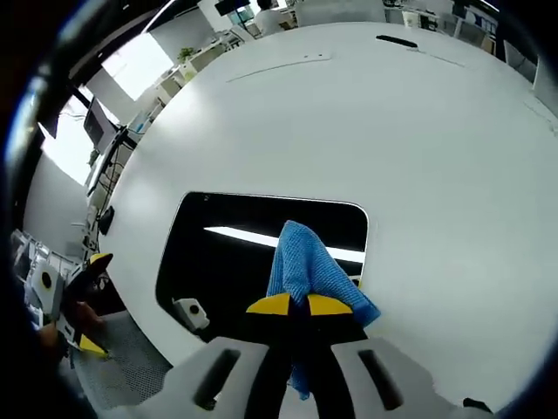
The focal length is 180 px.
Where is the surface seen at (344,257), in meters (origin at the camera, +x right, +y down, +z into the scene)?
(0.041, 0.034, 0.129)

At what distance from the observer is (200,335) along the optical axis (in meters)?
0.138

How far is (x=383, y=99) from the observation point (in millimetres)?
186

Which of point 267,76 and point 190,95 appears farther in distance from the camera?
point 190,95

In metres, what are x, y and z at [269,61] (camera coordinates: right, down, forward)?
(-0.051, -0.408, 0.371)

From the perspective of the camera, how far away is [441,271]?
9.9 cm

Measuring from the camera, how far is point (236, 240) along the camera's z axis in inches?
6.58

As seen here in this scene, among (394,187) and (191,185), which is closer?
(394,187)

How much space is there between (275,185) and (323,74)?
24.0 cm

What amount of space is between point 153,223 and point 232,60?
71.4 centimetres

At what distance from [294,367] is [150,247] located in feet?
0.873

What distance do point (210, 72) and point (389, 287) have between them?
2.929ft

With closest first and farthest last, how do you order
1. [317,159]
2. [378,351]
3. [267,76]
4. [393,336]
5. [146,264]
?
[378,351], [393,336], [317,159], [146,264], [267,76]

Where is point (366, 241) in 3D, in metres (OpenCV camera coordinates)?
(0.058, 0.022, 0.128)

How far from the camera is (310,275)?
106 mm

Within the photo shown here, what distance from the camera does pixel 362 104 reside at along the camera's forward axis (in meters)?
0.192

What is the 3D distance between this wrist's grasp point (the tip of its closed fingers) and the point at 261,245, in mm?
52

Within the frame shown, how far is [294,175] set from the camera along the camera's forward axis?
17.8cm

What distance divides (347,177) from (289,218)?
0.064m

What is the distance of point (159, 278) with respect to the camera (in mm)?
185

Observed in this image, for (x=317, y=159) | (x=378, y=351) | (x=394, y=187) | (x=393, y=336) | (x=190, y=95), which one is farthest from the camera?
(x=190, y=95)

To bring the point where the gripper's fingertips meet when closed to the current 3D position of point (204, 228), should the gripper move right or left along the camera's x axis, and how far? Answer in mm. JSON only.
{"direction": "left", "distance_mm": 105}

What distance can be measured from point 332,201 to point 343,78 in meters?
0.227

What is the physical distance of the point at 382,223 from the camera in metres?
0.132

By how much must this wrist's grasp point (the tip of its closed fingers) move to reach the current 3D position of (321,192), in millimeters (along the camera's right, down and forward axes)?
(17, -73, 33)

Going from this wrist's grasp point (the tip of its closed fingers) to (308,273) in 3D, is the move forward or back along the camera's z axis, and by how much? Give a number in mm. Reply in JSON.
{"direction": "back", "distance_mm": 22}

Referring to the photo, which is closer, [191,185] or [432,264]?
[432,264]
